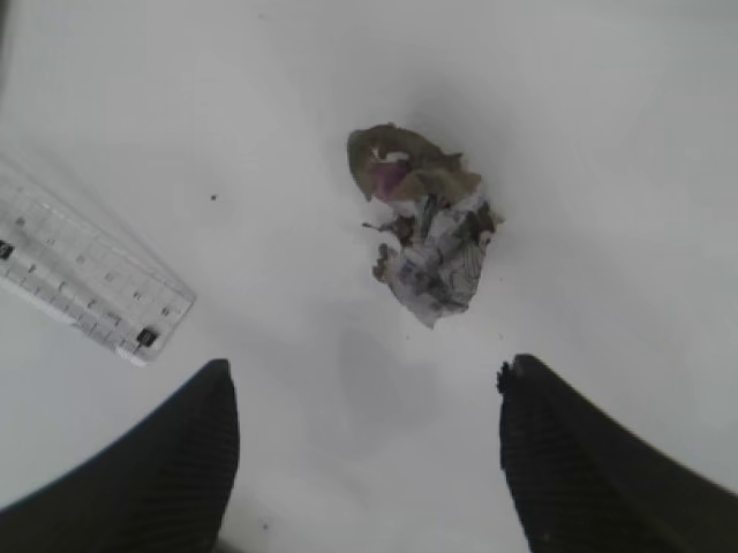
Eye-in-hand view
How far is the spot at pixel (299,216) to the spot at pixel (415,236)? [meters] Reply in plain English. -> The distance from the spot at pixel (299,216) to the spot at pixel (415,236) is 0.04 m.
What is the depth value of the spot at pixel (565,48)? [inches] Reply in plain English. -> The spot at pixel (565,48) appears at a camera distance of 6 in.
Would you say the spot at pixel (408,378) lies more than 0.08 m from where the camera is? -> Yes.
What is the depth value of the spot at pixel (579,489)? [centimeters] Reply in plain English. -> From where the picture was taken, the spot at pixel (579,489) is about 8 cm away.
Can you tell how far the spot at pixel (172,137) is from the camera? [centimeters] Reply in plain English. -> The z-distance from the camera to the spot at pixel (172,137) is 17 cm.
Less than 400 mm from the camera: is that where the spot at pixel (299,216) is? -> Yes.
